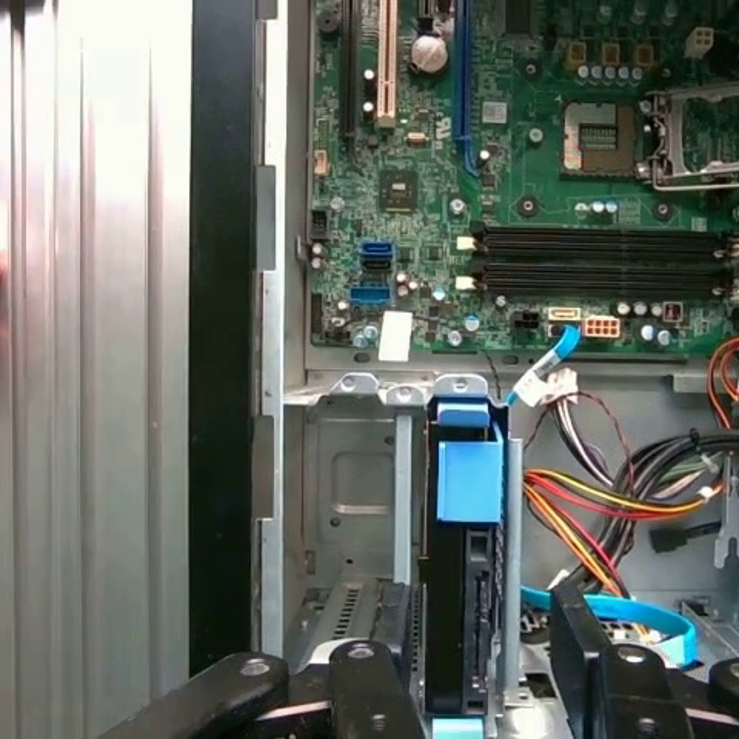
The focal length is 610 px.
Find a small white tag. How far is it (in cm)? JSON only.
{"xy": [396, 334], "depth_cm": 27.6}
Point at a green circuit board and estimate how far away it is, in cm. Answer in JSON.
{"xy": [559, 185], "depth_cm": 33.2}
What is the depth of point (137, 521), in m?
0.35
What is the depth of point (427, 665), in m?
0.20
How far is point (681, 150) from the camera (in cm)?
32.4
